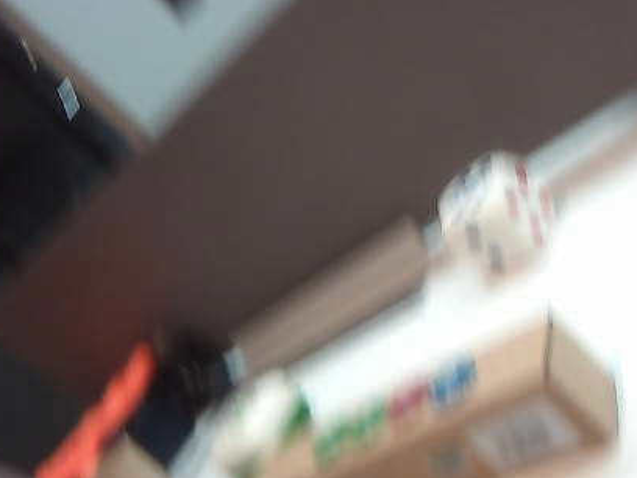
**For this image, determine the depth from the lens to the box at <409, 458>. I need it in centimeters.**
44.6 cm

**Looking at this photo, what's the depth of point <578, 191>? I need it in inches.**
26.7 in

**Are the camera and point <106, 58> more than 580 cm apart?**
no

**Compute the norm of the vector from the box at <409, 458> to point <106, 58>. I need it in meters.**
2.262 m

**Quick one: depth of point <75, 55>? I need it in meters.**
2.481 m

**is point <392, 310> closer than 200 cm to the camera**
yes

